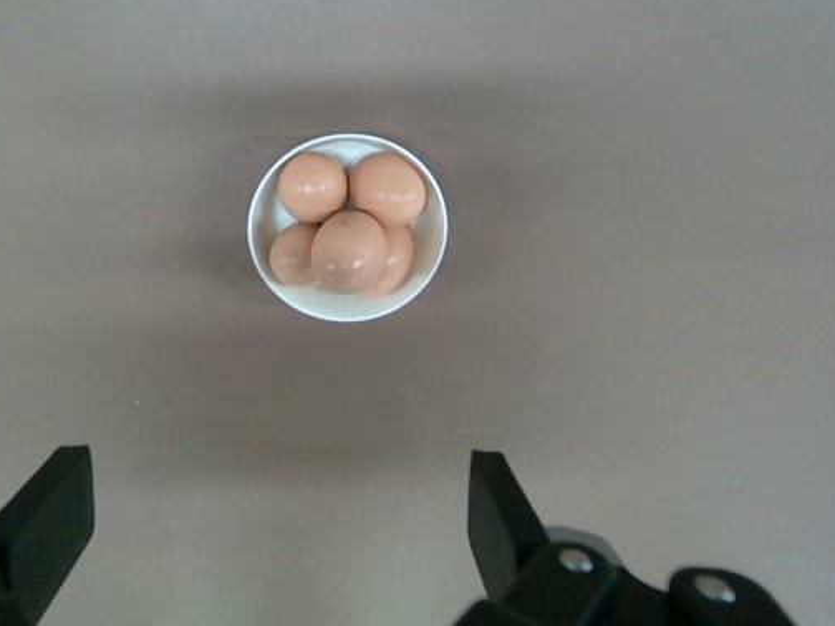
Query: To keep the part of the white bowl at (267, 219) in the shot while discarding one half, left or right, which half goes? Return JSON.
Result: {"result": "right"}
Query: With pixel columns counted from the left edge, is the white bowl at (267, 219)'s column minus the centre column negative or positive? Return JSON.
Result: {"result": "negative"}
